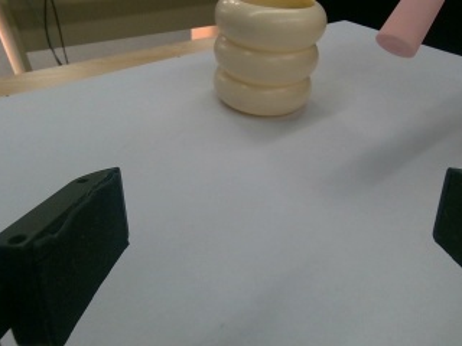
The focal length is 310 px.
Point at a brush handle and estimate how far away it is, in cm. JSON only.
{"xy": [403, 32], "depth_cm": 21.8}
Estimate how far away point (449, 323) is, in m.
0.17
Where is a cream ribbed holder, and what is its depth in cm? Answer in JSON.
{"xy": [270, 29], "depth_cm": 25.9}
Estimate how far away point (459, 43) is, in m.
0.59
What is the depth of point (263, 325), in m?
0.16
